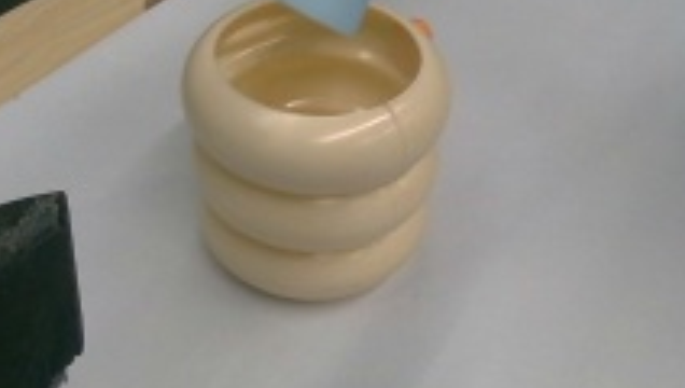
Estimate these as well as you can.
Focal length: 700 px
I need to know if the point at (x=444, y=211) is closer than 20 cm to the camera. Write 1 for yes and 0 for no. Answer: 0
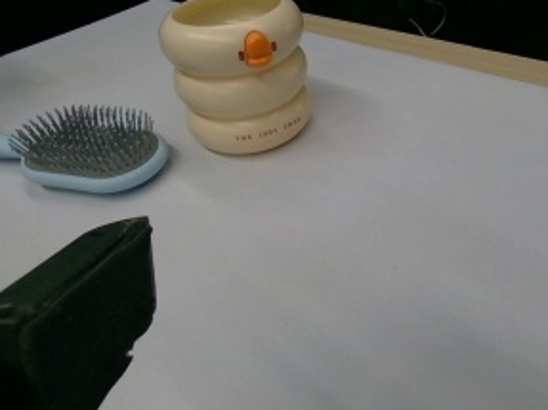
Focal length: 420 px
I need to know if the point at (x=231, y=370) is closer than 13 cm to the camera. Write 1 for yes and 0 for no. Answer: 0
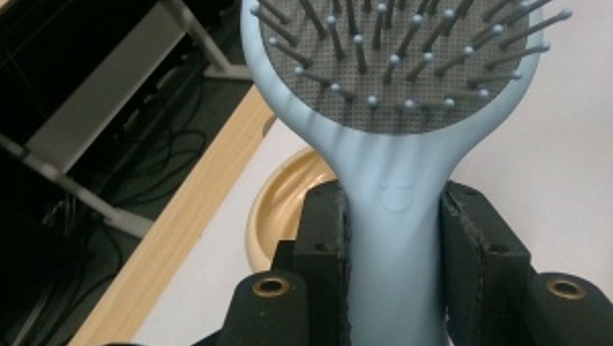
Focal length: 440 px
I need to know if the point at (x=233, y=94) is closer than 430 cm to the camera. Write 1 for yes and 0 for no. Answer: 1
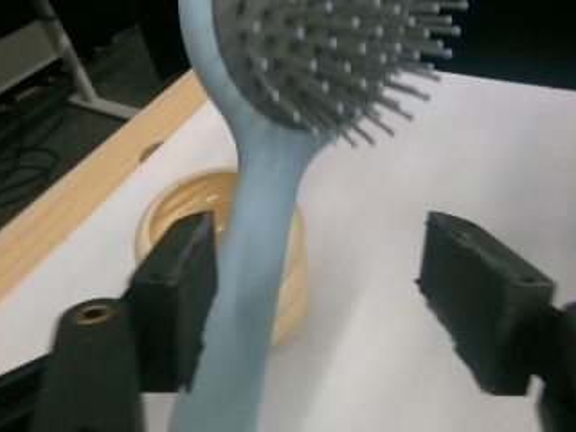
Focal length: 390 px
I need to know if the point at (x=2, y=78) is closer than 300 cm to the camera. Write 1 for yes and 0 for no. Answer: 1
